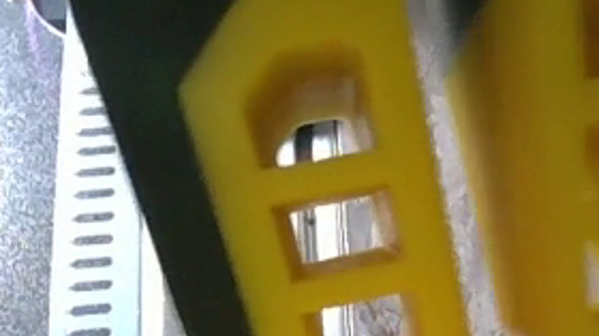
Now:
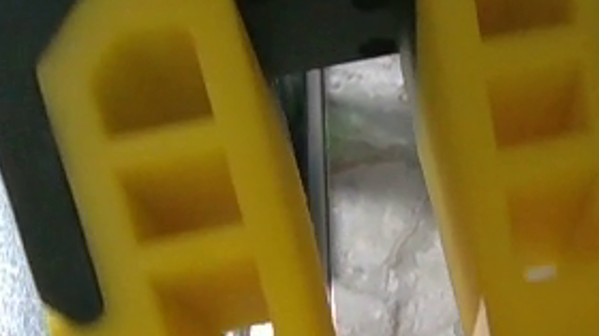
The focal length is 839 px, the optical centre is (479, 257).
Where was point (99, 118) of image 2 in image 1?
moved
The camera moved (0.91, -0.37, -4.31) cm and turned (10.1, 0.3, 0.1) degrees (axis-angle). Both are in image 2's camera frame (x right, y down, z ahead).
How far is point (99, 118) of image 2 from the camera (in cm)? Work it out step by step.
Same point in image 1: it moved, so can't triangulate
Depth ≈ 8.2 cm
